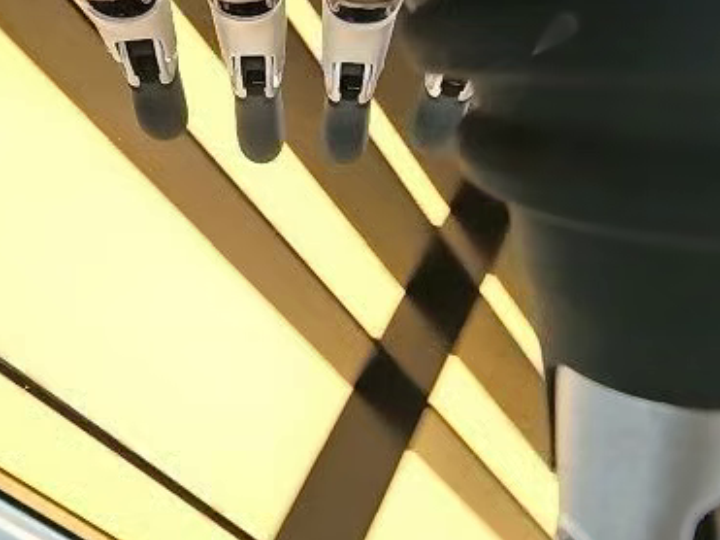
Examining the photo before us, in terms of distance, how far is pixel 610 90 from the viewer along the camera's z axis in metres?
0.065

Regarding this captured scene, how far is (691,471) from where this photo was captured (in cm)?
10.0

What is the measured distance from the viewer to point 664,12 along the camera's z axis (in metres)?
0.058

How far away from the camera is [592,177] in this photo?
71mm

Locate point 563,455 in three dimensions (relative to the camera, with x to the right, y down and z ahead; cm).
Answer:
(4.1, 3.8, 13.0)

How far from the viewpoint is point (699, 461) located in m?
0.098

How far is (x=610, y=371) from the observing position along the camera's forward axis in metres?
0.093

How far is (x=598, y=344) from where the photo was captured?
0.297ft

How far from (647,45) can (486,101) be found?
0.062 feet

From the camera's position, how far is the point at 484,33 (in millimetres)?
67

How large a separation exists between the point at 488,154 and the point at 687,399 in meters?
0.046

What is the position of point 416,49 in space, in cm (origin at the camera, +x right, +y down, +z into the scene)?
(0.7, -2.7, 7.5)

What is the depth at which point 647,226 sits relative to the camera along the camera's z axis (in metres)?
0.072

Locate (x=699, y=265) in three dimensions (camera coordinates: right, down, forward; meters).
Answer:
(0.038, -0.001, 0.075)
